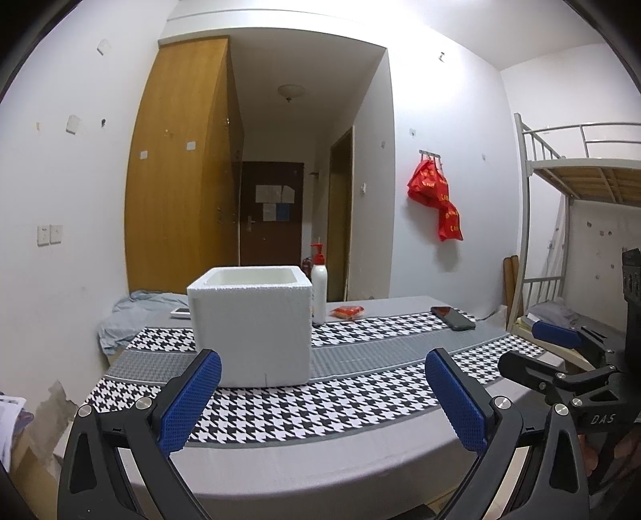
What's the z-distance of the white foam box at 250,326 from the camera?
32.3 centimeters

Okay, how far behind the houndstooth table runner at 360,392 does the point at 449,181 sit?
128.7 centimeters

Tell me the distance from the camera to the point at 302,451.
23.1 centimeters

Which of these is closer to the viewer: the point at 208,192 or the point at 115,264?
the point at 115,264

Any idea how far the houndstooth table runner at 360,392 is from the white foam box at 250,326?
19.3 centimeters

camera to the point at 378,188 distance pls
177.3 centimeters

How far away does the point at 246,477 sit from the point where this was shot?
18.4 centimeters

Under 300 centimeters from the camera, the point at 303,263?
no

